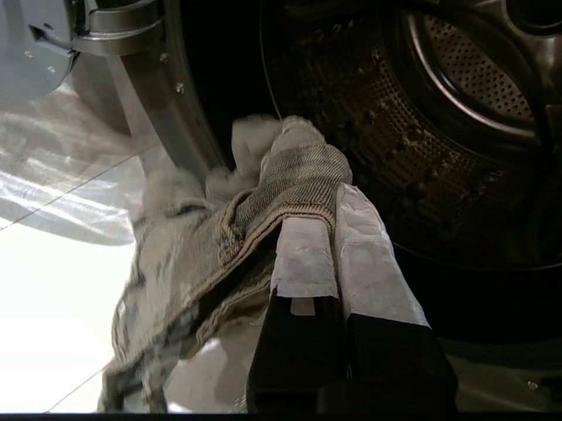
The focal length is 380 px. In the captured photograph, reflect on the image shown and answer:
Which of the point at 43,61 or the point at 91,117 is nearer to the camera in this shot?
the point at 43,61

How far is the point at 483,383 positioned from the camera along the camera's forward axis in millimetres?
352

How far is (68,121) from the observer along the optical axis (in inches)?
33.91

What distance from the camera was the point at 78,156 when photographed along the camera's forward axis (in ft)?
2.757

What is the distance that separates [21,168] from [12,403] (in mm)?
452

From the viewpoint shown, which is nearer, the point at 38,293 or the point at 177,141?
the point at 177,141

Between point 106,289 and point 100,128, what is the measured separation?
1.191 ft

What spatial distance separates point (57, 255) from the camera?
0.767 meters

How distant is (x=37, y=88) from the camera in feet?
1.441

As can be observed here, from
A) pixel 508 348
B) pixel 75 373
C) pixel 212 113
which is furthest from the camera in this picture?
pixel 75 373

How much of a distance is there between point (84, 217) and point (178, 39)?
1.754ft

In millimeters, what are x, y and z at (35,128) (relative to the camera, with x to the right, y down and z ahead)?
(-532, -178, 839)

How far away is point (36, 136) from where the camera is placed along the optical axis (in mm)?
835

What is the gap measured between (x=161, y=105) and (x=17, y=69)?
15.1 cm

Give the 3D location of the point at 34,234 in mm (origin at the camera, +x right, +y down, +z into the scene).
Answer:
(-491, 48, 770)

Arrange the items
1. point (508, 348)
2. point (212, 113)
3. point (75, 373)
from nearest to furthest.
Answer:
point (508, 348), point (212, 113), point (75, 373)

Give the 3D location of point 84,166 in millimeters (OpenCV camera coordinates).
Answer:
(-425, -95, 835)

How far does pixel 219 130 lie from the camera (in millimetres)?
482

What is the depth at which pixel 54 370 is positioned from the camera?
0.702m

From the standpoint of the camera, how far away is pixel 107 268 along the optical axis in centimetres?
77.9

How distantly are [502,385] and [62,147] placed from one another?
898 mm

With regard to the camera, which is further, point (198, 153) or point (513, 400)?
point (198, 153)

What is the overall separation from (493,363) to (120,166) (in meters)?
0.794
